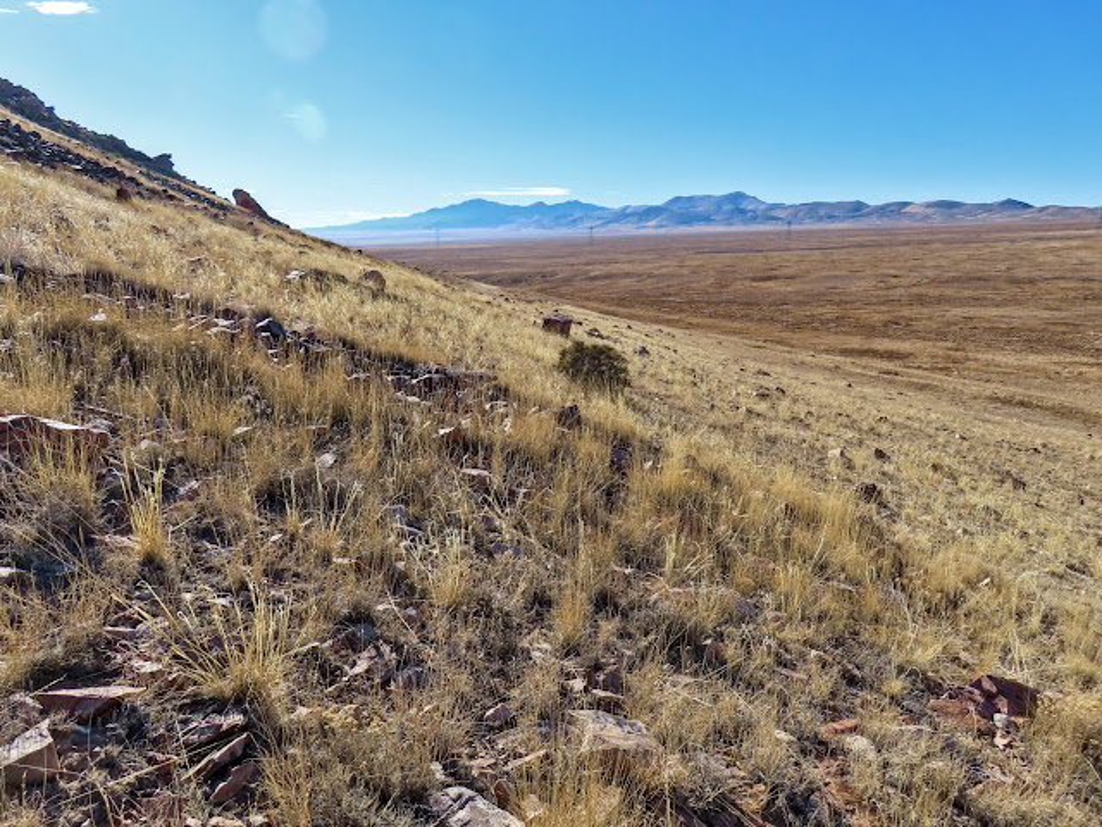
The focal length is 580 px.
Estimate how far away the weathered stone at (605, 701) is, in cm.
281.6
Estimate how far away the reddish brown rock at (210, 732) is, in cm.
214.9
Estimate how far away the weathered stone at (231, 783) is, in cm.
198.2
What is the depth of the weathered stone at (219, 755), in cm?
203.7
